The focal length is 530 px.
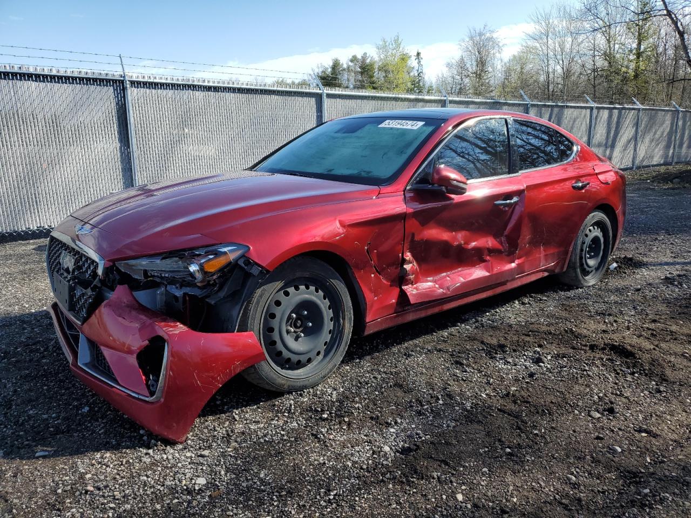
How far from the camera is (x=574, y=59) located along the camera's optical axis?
4466 centimetres

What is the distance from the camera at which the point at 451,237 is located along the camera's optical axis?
3.60 metres

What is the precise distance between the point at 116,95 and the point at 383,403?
765 cm

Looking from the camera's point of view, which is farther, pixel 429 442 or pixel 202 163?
pixel 202 163

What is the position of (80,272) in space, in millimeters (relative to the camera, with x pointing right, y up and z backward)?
(-1425, -71, -2842)

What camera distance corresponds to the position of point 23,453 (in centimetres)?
246

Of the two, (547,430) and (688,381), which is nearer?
(547,430)

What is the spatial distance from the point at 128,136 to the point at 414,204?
22.7ft

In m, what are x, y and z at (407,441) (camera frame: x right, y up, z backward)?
(0.31, -0.89, -2.59)

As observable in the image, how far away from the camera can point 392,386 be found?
10.3 ft

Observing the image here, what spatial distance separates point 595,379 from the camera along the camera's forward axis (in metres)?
3.25

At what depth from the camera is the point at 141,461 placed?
2.42 metres

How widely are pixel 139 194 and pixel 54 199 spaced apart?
19.2ft

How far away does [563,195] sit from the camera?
4.50 metres

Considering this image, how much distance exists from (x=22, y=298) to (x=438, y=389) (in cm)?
391

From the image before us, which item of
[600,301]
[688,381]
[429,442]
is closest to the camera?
[429,442]

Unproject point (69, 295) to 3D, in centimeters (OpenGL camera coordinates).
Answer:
(-151, -20, -288)

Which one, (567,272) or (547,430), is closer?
(547,430)

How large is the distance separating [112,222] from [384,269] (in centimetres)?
158

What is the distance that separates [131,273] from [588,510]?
229 centimetres

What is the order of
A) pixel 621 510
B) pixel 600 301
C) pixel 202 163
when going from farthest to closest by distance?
pixel 202 163 > pixel 600 301 > pixel 621 510

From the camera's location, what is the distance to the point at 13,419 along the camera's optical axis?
2.74 metres

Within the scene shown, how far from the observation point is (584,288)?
16.7ft
